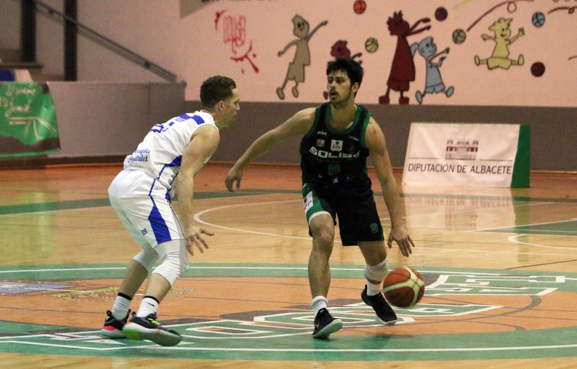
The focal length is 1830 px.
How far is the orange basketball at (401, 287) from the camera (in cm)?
1239.3
